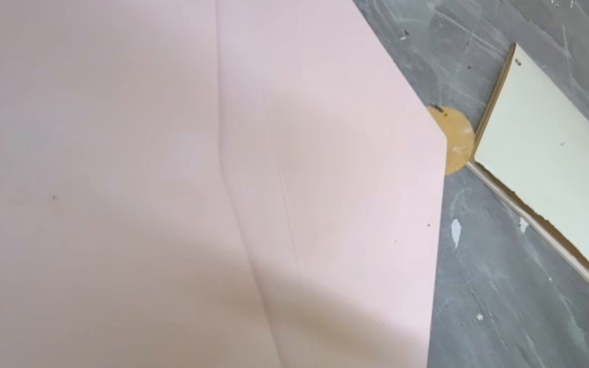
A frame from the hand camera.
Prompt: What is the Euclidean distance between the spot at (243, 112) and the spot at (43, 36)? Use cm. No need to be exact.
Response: approx. 5 centimetres

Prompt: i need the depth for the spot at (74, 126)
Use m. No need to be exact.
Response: approx. 0.14 metres

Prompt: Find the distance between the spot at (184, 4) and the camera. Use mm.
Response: approx. 166 millimetres

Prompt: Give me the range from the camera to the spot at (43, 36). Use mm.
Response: approx. 146 millimetres

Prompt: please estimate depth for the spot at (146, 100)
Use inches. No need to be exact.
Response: approx. 6 inches

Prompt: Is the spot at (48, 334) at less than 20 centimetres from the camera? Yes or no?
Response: yes

